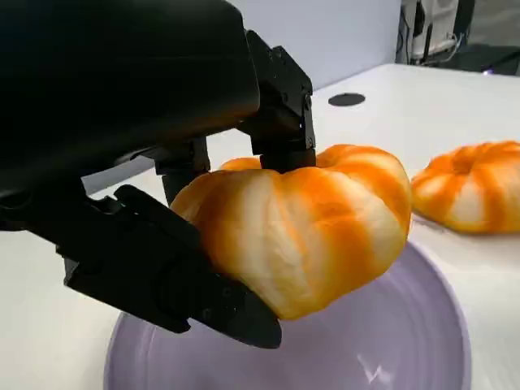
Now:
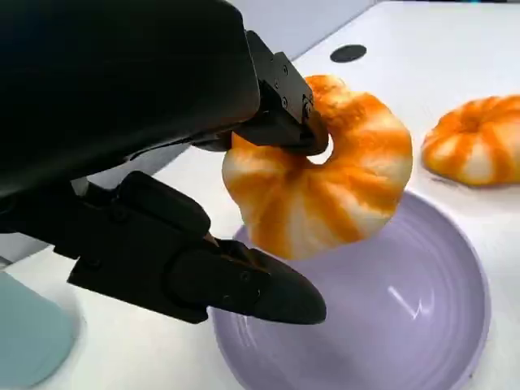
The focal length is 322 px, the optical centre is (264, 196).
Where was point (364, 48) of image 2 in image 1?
[363, 97]
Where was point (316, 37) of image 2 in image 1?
[318, 83]
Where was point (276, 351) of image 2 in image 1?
out of view
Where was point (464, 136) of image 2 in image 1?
[454, 176]
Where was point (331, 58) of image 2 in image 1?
[329, 101]
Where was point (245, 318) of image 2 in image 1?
[159, 349]
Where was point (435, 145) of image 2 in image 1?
[421, 184]
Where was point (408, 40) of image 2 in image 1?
[407, 94]
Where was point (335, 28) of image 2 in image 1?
[338, 78]
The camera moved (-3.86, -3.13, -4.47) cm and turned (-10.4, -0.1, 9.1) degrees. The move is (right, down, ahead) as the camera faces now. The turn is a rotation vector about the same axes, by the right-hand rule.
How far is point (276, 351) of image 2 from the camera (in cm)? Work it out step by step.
In image 1: out of view, so can't triangulate
Depth by eye ≈ 24.3 cm
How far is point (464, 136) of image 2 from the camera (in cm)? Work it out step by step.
In image 1: (454, 176)
Lens distortion: small
Without the rotation = (454, 176) rotated by (10.4, 0.1, -9.1) degrees = (451, 85)
Parallax in y = 85 - 136 = -51 px
Pixels from centre = 85 - 196 = -111 px
Depth = (focal length × move down - pixels from centre × move ahead) / parallax = (322 × (-3.13) - (-111) × (-4.47)) / (-51) = (-1007.86 - 496.17) / (-51) = -1504.03 / (-51) = 29.5 cm
